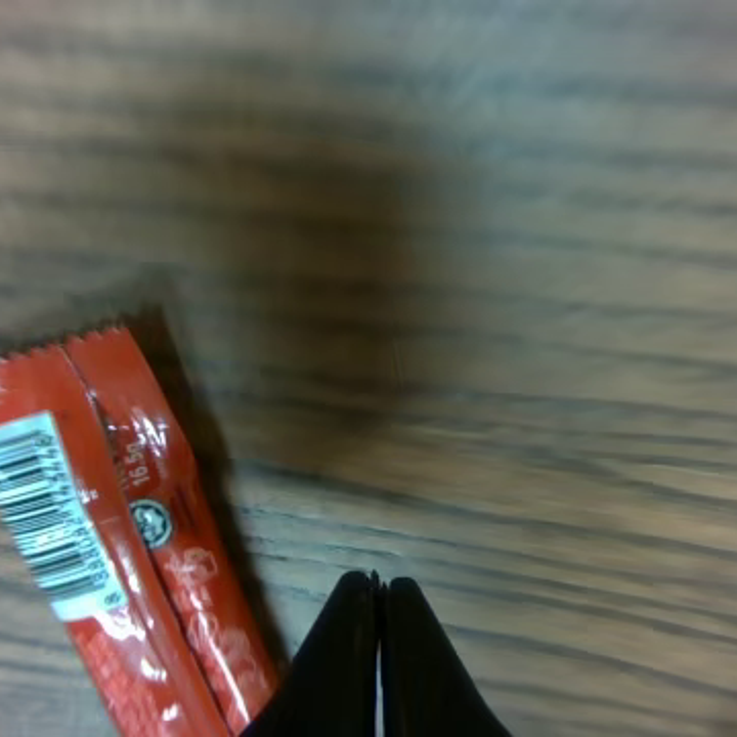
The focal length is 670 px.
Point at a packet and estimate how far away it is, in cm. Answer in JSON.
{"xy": [70, 441], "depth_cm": 9.3}
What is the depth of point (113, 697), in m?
0.104
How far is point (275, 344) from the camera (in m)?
0.105
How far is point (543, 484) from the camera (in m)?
0.112
